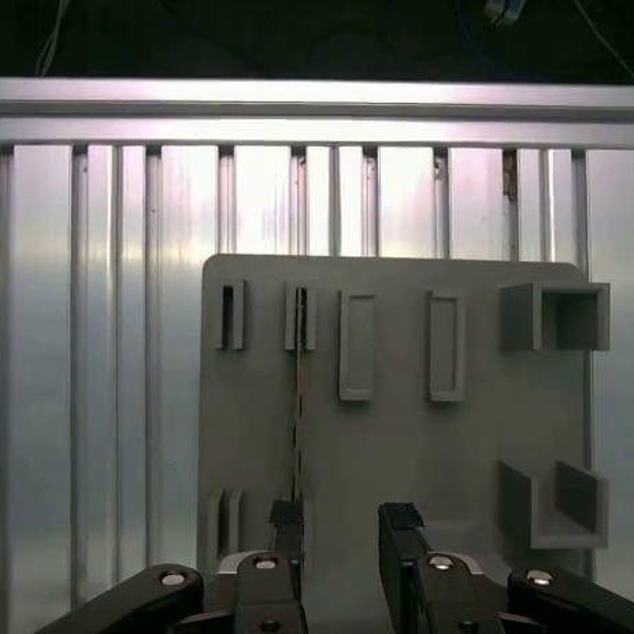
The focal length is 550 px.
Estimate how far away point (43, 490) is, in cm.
28.9
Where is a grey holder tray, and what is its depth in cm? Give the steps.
Position in the image: (442, 377)
Edges: (200, 442), (584, 447)
Size in the image = sqrt((584 - 200)^2 + (447 - 442)^2) = 384 px
Real size ≈ 20.7 cm
Distance = focal length * real size / size in the image = 550 * 20.7 / 384 = 29.6 cm
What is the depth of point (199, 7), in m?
1.114
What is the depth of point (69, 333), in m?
0.292
